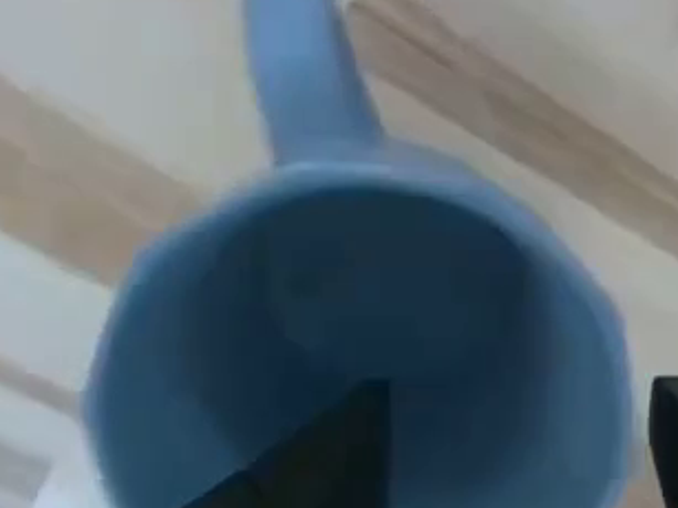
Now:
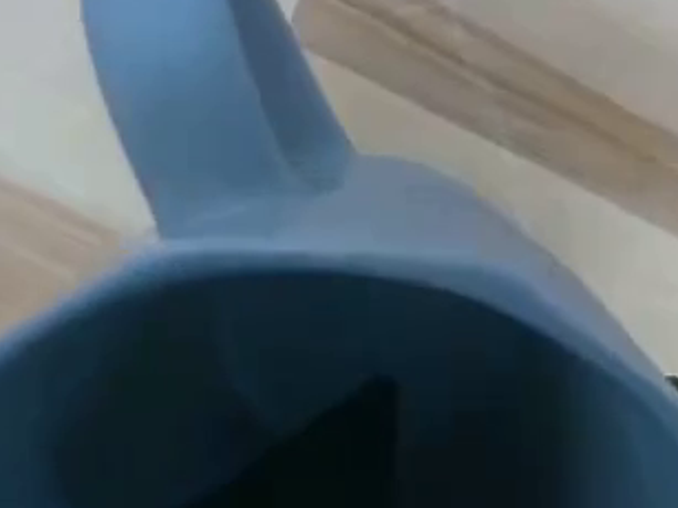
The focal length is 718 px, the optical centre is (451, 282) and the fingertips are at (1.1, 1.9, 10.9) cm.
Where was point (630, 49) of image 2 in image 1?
[591, 74]
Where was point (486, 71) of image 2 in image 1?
[481, 84]
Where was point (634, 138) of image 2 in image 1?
[590, 145]
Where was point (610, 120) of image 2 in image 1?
[572, 129]
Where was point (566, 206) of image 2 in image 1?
[538, 193]
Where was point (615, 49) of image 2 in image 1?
[579, 74]
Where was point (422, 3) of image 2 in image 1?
[436, 27]
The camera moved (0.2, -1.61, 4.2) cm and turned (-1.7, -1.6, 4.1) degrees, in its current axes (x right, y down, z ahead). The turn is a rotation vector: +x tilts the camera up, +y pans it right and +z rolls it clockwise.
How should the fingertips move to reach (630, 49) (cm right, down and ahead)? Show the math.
In image 1: (591, 74)
Lens distortion: small
With the camera's turn undone = (591, 74) rotated by (1.7, 1.6, -4.1) degrees = (597, 39)
Shift in x = 597 − 630 = -33 px
Pixels from centre = 597 − 451 = 146 px
Depth = (focal length × move right − pixels from centre × move ahead) / shift = (718 × 0.2 − 146 × 4.2) / (-33) = (143.6 − 613.2) / (-33) = -469.6 / (-33) = 14.2 cm
Right of the camera = (x − centre x) × depth / focal length = (630 − 451) × 14.2 / 718 = 3.5 cm
Down from the camera = (y − centre y) × depth / focal length = (49 − 282) × 14.2 / 718 = -4.6 cm
Offset = (right, down, depth) − fingertips = (3.5, -4.6, 14.2) − (1.1, 1.9, 10.9) = (2.4, -6.5, 3.3) cm
Would closing now pinch that exact spot? no
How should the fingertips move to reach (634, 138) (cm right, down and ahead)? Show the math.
In image 1: (590, 145)
Lens distortion: small
With the camera's turn undone = (590, 145) rotated by (1.7, 1.6, -4.1) degrees = (601, 112)
Shift in x = 601 − 634 = -33 px
Pixels from centre = 601 − 451 = 150 px
Depth = (focal length × move right − pixels from centre × move ahead) / shift = (718 × 0.2 − 150 × 4.2) / (-33) = (143.6 − 630) / (-33) = -486.4 / (-33) = 14.7 cm
Right of the camera = (x − centre x) × depth / focal length = (634 − 451) × 14.7 / 718 = 3.7 cm
Down from the camera = (y − centre y) × depth / focal length = (138 − 282) × 14.7 / 718 = -2.9 cm
Offset = (right, down, depth) − fingertips = (3.7, -2.9, 14.7) − (1.1, 1.9, 10.9) = (2.6, -4.8, 3.8) cm
Would closing now pinch that exact spot? no
